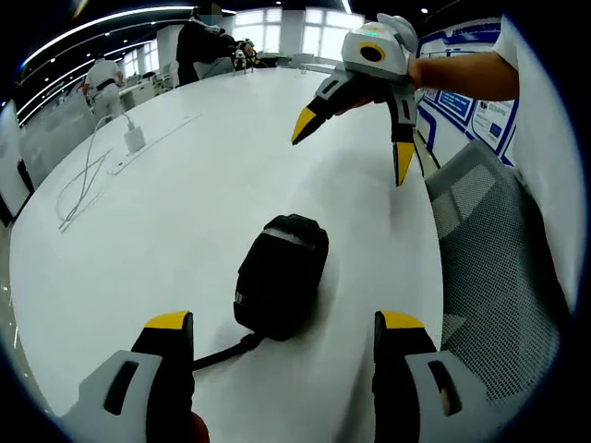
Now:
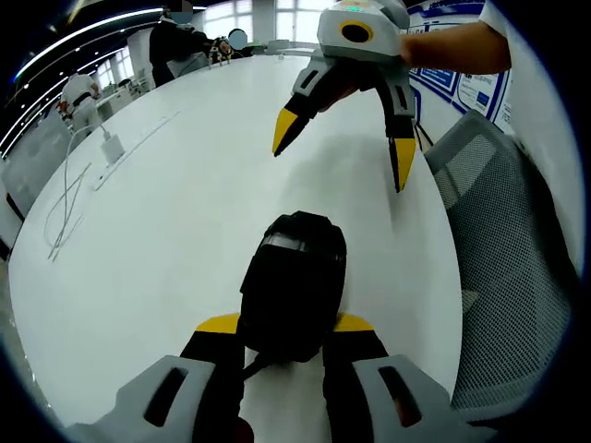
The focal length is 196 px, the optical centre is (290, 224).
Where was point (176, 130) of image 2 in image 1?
[198, 130]
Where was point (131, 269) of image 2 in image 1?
[142, 247]
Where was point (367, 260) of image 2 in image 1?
[361, 264]
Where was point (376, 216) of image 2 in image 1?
[374, 227]
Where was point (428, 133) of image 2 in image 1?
[438, 161]
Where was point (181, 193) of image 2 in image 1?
[198, 186]
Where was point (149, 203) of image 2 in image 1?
[166, 191]
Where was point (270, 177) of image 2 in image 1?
[281, 182]
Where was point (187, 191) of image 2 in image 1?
[204, 185]
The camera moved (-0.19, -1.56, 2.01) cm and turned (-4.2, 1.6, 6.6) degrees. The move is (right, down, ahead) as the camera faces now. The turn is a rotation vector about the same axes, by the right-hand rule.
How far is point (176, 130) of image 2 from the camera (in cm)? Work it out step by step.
In image 1: (198, 130)
Lens distortion: too large to triangulate
Depth ≈ 32.6 cm
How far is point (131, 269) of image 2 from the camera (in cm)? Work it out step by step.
In image 1: (142, 247)
Lens distortion: too large to triangulate
Depth ≈ 15.4 cm
